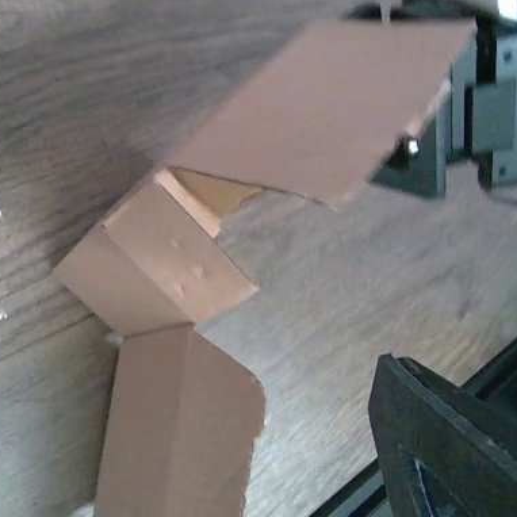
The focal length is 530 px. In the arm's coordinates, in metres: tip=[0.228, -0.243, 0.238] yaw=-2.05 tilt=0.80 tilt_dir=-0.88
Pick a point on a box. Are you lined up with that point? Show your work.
Box: at (307, 130)
Spot straight below the gripper: (33, 364)
Error right in the image ~ 0.048 m
Error up in the image ~ 0.066 m
Image right, in the arm's axes = (cos(yaw), sin(yaw)) = (cos(-2.05), sin(-2.05)) = (-0.461, -0.887)
Image up, in the arm's axes = (-sin(yaw), cos(yaw)) = (0.887, -0.461)
Move = error right * image right + error up * image up = 0.048 * (-0.461, -0.887) + 0.066 * (0.887, -0.461) = (0.036, -0.073) m
Goal = tip + move = (0.228, -0.243) + (0.036, -0.073) = (0.264, -0.316) m
Length of the move = sqrt(0.036**2 + (-0.073)**2) = 0.081 m
Lined up (within 0.02 m)? 0.081 >= 0.02, so no
